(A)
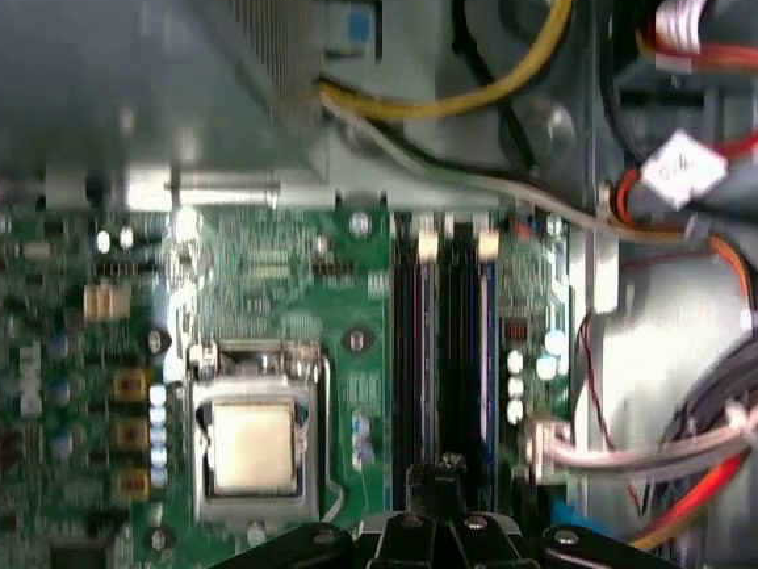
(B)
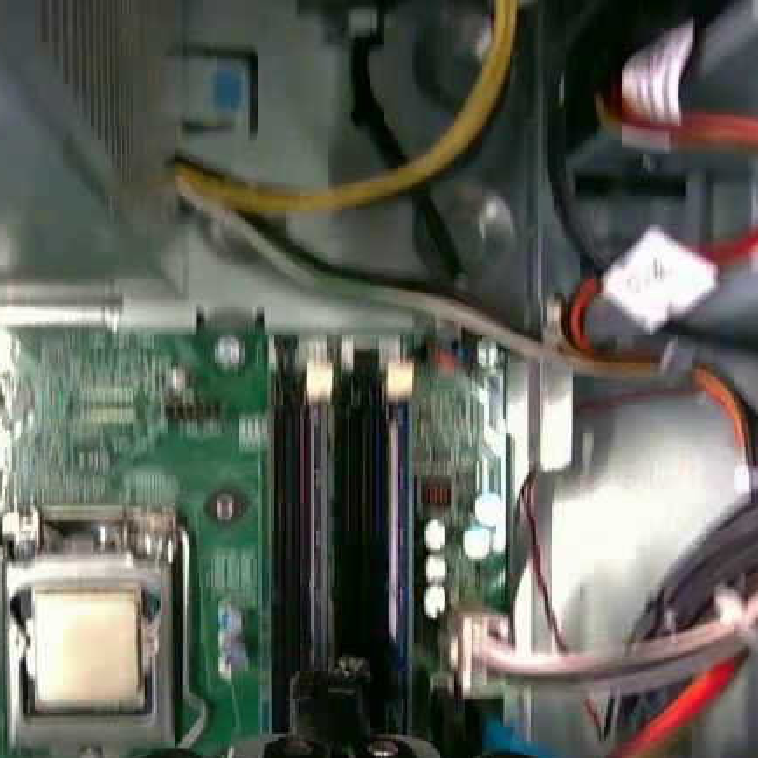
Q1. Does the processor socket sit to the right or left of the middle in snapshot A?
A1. left

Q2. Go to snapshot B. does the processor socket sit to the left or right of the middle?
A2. left

